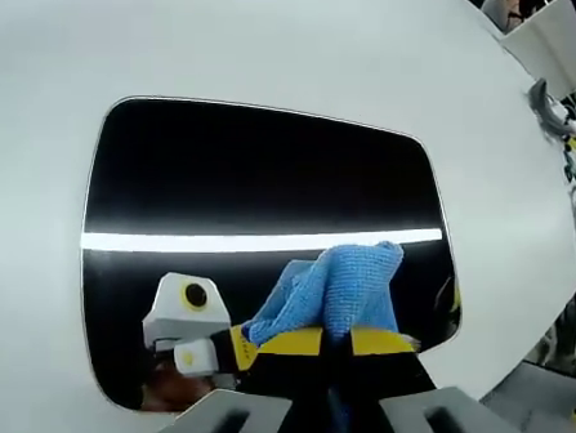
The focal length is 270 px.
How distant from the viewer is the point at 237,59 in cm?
17.3

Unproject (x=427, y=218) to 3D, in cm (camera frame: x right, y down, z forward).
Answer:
(10.1, 0.1, 18.2)

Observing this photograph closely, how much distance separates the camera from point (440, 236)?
0.181 meters

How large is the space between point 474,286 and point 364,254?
146 millimetres

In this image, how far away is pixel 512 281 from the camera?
0.686 feet

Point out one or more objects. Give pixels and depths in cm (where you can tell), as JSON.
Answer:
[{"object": "blue cloth", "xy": [339, 284], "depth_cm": 11.3}, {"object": "dark mirror", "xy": [267, 187]}]

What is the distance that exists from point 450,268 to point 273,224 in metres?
0.137

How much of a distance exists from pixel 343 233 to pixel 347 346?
7.1 centimetres

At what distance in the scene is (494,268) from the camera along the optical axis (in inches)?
7.96

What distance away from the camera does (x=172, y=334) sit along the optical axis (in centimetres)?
10.8

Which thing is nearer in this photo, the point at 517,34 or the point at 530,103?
the point at 530,103

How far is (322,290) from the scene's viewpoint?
11.6 centimetres

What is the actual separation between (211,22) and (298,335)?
0.760 feet

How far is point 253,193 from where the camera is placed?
5.68 inches

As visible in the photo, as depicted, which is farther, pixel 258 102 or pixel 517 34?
pixel 517 34

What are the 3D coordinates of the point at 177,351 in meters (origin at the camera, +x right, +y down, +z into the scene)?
(-0.052, 0.060, 0.106)

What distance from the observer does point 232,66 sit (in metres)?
0.170

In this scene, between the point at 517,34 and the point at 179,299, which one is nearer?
the point at 179,299
